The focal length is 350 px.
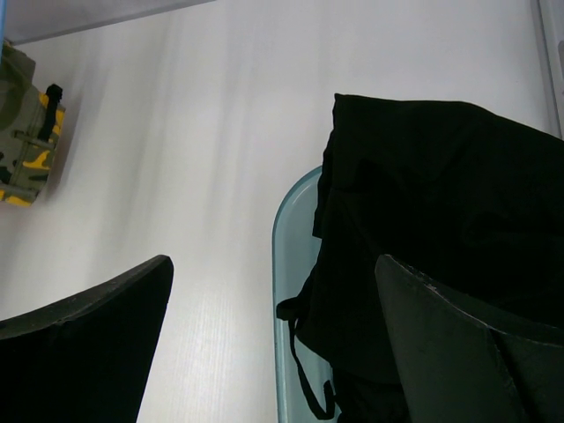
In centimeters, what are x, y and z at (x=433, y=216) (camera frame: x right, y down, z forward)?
(10.4, 0.1, 23.6)

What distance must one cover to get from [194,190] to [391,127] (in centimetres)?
31.9

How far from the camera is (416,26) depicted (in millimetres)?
442

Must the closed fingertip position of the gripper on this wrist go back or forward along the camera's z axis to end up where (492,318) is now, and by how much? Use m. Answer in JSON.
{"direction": "back", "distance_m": 0.068}

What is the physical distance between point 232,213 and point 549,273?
13.55 inches

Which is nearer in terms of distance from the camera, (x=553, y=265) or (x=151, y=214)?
(x=553, y=265)

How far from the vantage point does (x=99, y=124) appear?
0.592 m

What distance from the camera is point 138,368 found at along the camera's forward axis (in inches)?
4.49

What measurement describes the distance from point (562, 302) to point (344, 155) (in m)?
0.163

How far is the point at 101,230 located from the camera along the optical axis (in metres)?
0.532

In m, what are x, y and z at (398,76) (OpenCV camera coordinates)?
(0.147, -0.174, 0.433)

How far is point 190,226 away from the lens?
47.9 centimetres

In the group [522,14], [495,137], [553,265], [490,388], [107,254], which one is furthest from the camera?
[107,254]

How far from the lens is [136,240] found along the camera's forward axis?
505 mm

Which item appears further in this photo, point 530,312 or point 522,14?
point 522,14

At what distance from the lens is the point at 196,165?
1.647 ft

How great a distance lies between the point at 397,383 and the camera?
268 mm

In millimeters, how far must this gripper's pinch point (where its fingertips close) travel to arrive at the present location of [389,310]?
51

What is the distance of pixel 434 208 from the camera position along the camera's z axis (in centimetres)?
23.7

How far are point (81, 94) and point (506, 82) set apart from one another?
0.671 meters

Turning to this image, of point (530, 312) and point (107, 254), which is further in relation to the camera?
point (107, 254)

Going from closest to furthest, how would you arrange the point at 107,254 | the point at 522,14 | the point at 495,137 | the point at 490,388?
1. the point at 490,388
2. the point at 495,137
3. the point at 522,14
4. the point at 107,254

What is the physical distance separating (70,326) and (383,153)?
0.701 feet

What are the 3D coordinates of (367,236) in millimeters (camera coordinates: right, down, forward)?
(58, 15, 236)

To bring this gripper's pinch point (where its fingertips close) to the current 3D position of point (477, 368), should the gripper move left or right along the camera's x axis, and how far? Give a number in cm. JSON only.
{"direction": "right", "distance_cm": 4.7}

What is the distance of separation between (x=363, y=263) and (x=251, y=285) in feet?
0.691

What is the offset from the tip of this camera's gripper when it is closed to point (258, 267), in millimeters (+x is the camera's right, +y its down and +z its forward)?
(-25, 46, 283)
